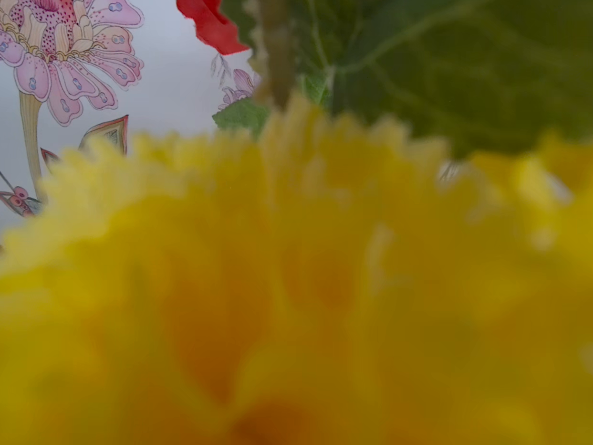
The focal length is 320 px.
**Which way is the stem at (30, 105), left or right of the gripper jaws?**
left

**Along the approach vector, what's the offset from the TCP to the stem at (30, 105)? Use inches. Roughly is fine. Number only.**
9

